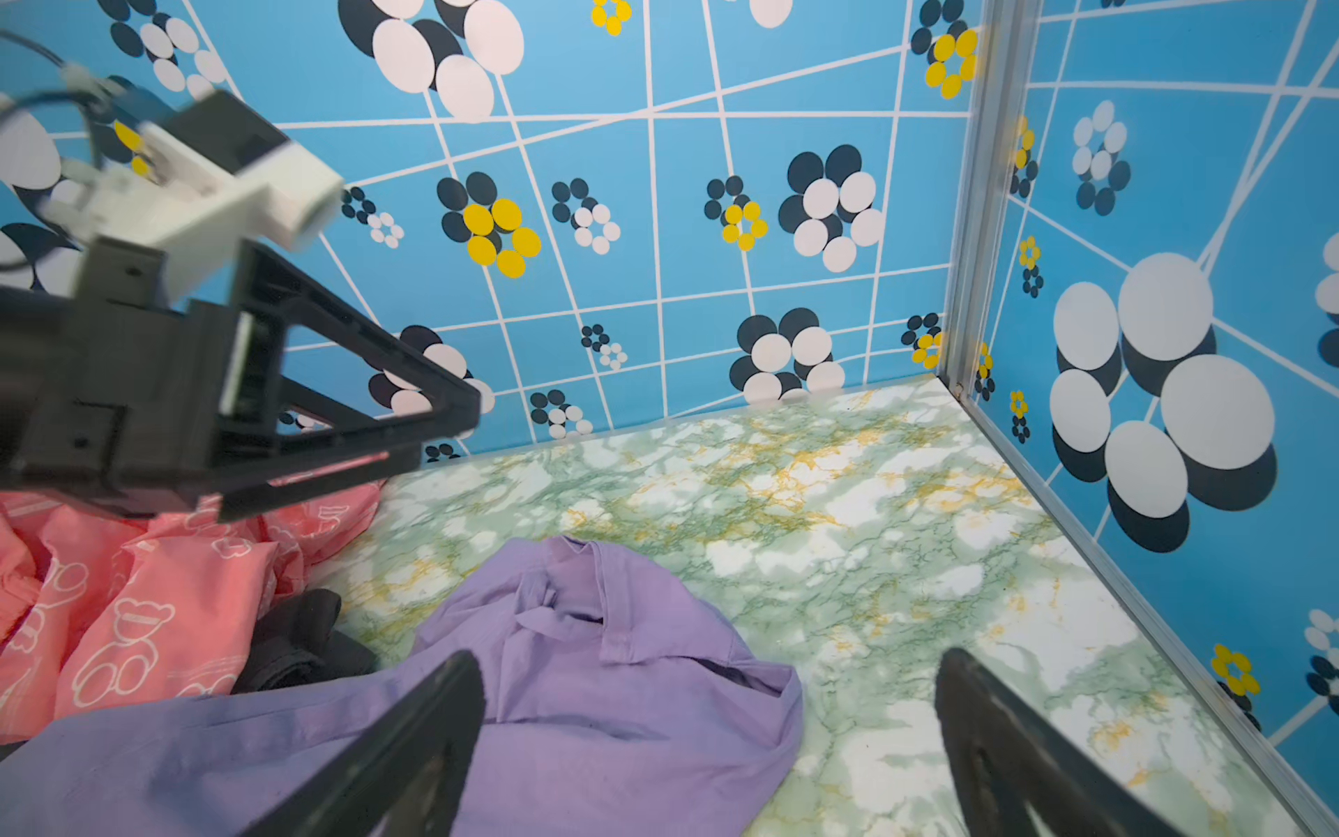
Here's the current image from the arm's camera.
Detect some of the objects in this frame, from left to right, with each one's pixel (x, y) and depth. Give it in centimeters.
1. black cloth: [296, 643], 40.9 cm
2. purple cloth: [620, 701], 35.6 cm

